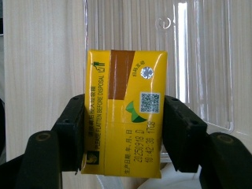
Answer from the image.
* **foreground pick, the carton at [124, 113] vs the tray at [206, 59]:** The carton.
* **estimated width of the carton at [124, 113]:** 1.3 inches.
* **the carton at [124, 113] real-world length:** 2.0 inches.
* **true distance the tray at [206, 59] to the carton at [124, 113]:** 6.7 inches.
